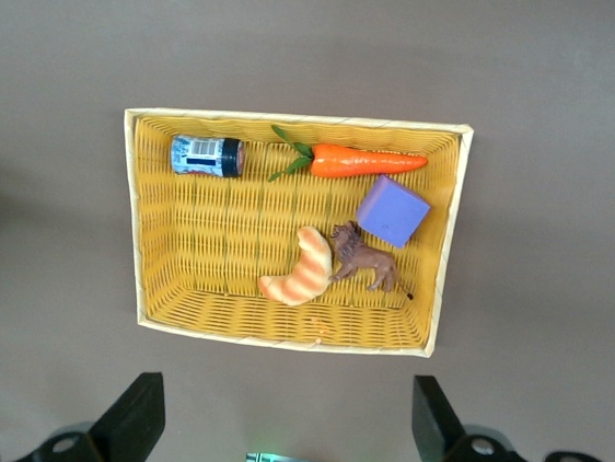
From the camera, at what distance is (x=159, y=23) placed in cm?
50.9

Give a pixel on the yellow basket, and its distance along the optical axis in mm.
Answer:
[297, 122], 469 mm

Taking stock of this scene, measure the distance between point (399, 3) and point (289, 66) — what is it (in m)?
0.146

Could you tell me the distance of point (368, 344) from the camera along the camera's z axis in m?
0.546

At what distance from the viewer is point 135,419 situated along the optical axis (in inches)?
5.02

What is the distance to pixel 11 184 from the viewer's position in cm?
58.3

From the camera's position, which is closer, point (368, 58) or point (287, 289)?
point (368, 58)

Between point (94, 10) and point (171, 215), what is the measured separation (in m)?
0.261

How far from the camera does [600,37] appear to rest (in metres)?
0.474

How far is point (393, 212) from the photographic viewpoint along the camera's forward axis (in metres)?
0.490

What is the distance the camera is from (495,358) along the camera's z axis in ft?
1.973

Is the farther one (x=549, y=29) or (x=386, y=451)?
(x=386, y=451)

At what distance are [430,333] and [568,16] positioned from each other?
404mm

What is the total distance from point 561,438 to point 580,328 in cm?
18.9

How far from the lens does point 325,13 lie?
0.491 meters

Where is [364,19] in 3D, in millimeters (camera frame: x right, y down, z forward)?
(67, -247, 489)

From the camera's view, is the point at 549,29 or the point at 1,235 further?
the point at 1,235

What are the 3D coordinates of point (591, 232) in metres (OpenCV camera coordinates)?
(0.372, 0.002, 0.538)
